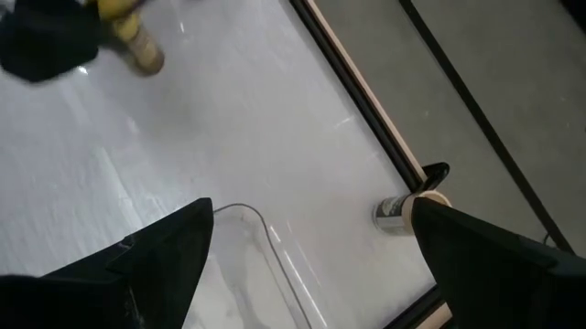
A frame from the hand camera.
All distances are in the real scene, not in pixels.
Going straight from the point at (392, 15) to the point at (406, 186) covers one thousand four hundred fifty millimetres.
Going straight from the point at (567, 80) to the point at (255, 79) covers two thousand one hundred fifty-nine millimetres.
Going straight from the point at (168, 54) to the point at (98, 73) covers one hundred four millimetres.
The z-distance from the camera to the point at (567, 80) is one thousand seven hundred fifty-seven millimetres.
